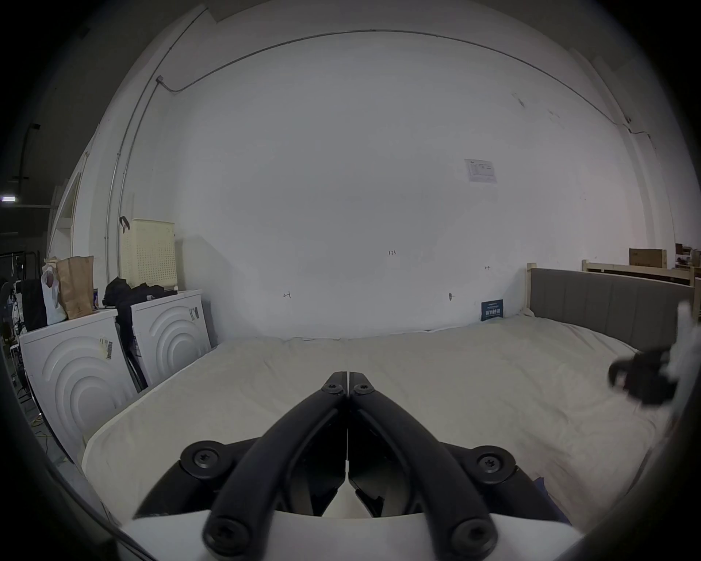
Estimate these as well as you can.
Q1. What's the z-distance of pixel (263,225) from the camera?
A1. 1.190 meters.

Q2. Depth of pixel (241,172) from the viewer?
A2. 1.164 meters.

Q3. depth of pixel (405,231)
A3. 1.138 meters.

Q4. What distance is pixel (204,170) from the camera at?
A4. 1.180 meters.

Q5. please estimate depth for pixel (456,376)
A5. 0.608 meters.

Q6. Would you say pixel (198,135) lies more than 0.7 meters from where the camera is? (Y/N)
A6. Y.

